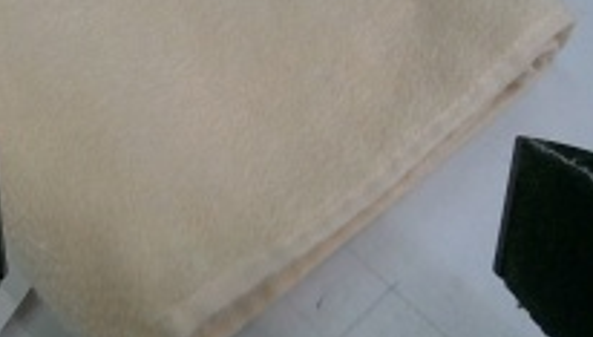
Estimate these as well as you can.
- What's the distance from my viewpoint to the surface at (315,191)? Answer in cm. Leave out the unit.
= 15.8
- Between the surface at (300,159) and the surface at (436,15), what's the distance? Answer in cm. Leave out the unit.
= 6.7
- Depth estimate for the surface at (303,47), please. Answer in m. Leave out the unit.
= 0.187
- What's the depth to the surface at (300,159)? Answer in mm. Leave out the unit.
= 164
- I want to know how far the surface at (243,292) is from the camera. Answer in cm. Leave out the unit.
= 13.2
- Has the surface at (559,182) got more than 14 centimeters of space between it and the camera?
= No
